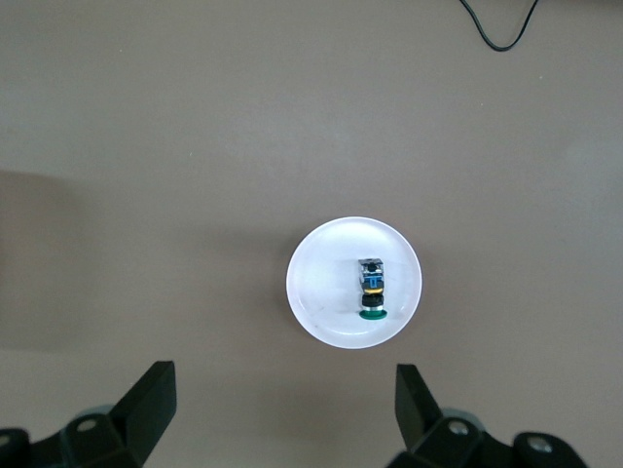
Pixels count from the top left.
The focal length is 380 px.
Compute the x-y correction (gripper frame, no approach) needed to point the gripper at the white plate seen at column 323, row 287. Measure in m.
Right by 0.028 metres / down by 0.055 metres.

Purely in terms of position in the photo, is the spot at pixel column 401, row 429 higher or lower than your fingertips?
Lower.

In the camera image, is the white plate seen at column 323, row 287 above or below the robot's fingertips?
Above.

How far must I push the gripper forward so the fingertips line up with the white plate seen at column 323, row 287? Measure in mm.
362 millimetres.

